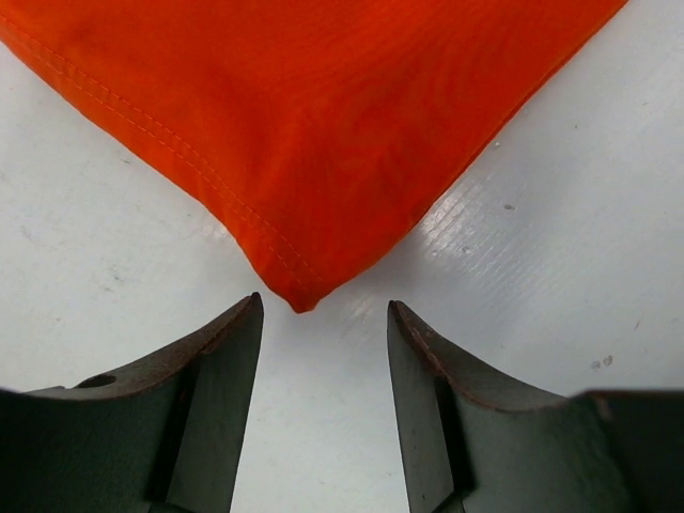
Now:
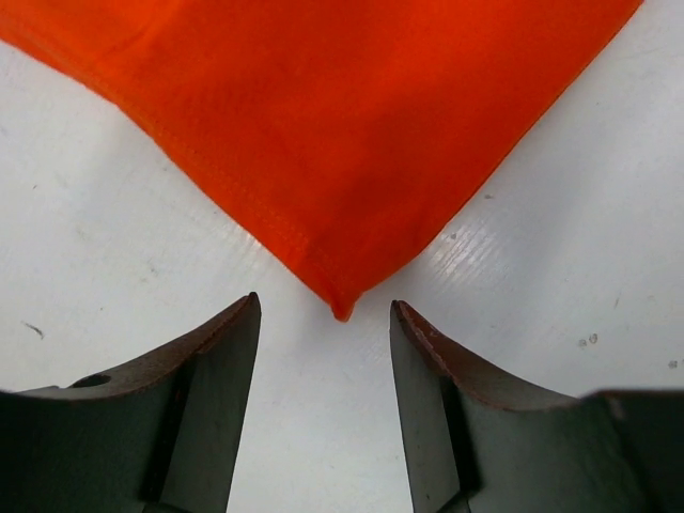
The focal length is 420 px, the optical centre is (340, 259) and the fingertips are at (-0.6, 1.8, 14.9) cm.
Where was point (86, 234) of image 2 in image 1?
[33, 235]
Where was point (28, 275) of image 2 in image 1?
out of view
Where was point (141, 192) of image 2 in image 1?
[98, 190]
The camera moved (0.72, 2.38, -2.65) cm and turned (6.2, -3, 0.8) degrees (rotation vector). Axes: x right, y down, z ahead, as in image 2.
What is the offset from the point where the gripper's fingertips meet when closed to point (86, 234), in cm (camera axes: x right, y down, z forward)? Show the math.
Same point in image 1: (33, 235)
Lens distortion: small
Corrected for the turn = (33, 235) rotated by (-6.2, 3, -0.8) degrees = (65, 285)
Parallax in y = 285 − 234 = 51 px
Pixels from centre = 285 − 259 = 26 px
Depth = (focal length × move down − pixels from centre × move ahead) ÷ parallax = (420 × 2.38 − 26 × (-2.65)) ÷ 51 = (999.6 − (-68.9)) ÷ 51 = 1068.5 ÷ 51 = 21.0 cm
Right of the camera ≈ -12.9 cm
Down from the camera ≈ -1.3 cm
From the fingertips = (right, down, depth) − fingertips = (-12.9, -1.3, 21.0) − (-0.6, 1.8, 14.9) = (-12.3, -3.1, 6.1) cm
If I closed now, would that point be between the fingertips? no
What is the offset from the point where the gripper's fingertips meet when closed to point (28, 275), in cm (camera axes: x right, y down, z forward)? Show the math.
Same point in image 1: out of view, so can't triangulate
Estimated depth ≈ 21.7 cm
Right of the camera ≈ -16.4 cm
Down from the camera ≈ 0.8 cm
From the fingertips = (right, down, depth) − fingertips = (-16.4, 0.8, 21.7) − (-0.6, 1.8, 14.9) = (-15.8, -1.0, 6.8) cm
If I closed now, would that point be between the fingertips? no
